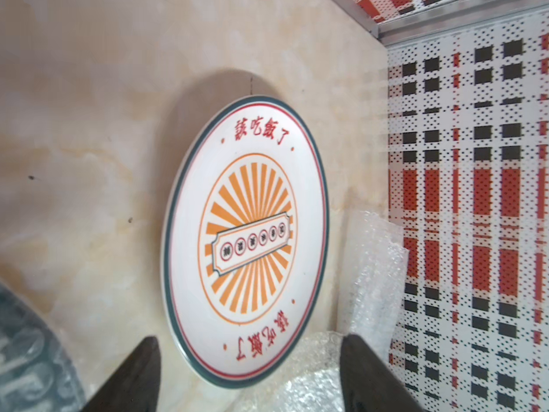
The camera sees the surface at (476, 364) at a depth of 21in.
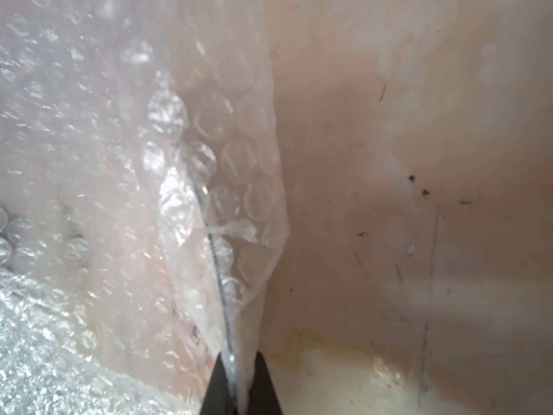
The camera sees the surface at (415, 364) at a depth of 4in.
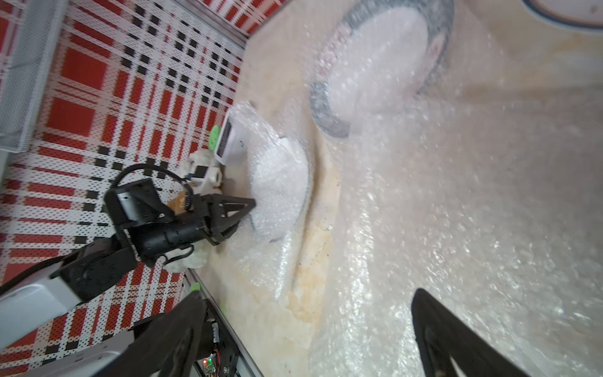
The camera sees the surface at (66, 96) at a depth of 20in.
